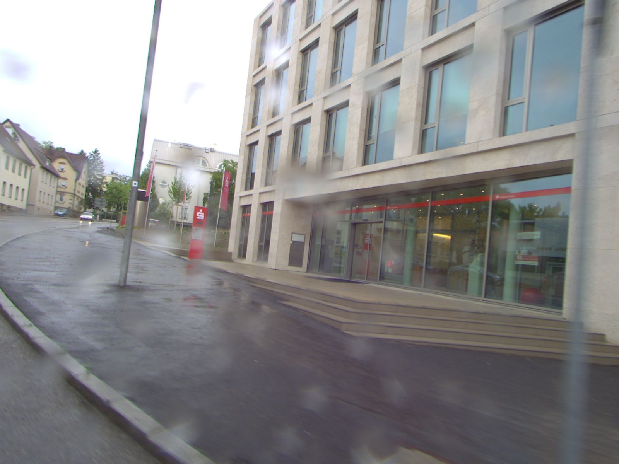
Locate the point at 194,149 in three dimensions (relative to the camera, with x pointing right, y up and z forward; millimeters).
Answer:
(-20367, 14047, 67476)

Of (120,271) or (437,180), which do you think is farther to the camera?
(437,180)

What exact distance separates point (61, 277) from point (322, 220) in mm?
13972

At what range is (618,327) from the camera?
24.9 feet

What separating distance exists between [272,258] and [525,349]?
1403 cm

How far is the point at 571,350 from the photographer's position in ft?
23.5

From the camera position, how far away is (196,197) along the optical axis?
6451 cm

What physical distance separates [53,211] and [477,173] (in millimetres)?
72466

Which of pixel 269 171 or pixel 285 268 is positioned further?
pixel 269 171

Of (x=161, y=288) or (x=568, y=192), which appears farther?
(x=568, y=192)

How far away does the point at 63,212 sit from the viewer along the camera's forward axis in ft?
233

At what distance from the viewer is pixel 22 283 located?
655 cm

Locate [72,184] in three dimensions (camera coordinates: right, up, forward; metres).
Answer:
(-48.39, 9.44, 76.99)

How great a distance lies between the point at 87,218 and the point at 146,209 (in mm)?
40851

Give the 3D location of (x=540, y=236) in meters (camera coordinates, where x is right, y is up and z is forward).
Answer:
(24.36, -0.45, 41.10)

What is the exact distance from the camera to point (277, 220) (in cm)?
1961

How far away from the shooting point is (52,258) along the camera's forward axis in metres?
10.2

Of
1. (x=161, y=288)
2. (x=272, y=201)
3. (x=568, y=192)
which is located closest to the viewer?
(x=161, y=288)

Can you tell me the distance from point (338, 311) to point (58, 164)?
87.2 metres

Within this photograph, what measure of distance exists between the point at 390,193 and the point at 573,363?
912cm

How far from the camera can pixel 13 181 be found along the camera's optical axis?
47.5 meters

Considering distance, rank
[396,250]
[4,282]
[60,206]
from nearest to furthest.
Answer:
1. [4,282]
2. [396,250]
3. [60,206]

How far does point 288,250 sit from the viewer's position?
19417mm
